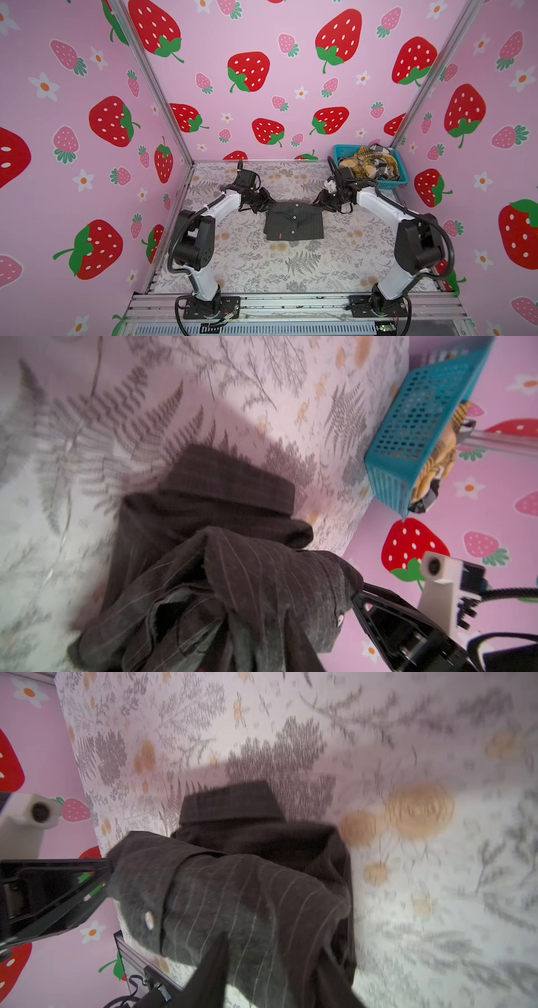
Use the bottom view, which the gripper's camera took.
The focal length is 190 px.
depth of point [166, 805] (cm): 31
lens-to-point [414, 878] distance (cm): 15
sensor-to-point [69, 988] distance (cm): 57
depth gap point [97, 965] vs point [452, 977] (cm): 47
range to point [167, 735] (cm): 27
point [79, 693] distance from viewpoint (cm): 41
